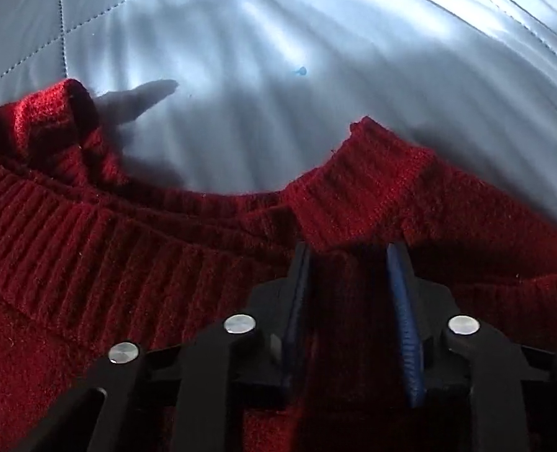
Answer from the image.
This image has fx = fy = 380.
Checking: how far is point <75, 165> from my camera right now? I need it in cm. 15.1 centimeters
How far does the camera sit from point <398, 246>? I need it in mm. 110 millimeters
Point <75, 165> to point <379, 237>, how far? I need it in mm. 129 millimeters
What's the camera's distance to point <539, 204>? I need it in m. 0.131 meters
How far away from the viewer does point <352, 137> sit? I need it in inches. 5.3 inches
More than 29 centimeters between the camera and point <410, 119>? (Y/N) N
